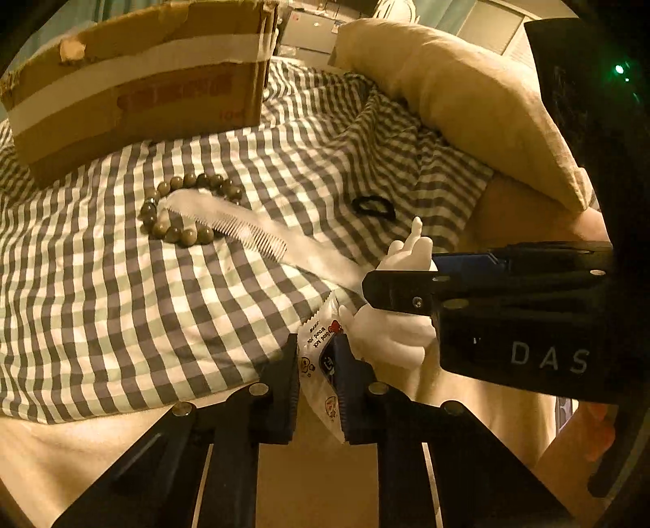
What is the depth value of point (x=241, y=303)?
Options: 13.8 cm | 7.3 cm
13.8 cm
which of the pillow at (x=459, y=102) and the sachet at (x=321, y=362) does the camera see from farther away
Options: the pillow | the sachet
the pillow
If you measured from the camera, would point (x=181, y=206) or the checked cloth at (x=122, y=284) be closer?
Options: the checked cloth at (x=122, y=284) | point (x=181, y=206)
the checked cloth at (x=122, y=284)
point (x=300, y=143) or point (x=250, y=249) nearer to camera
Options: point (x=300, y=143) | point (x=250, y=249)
point (x=250, y=249)
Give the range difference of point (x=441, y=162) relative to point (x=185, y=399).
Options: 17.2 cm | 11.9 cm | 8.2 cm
11.9 cm
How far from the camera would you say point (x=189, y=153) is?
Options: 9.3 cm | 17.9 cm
17.9 cm
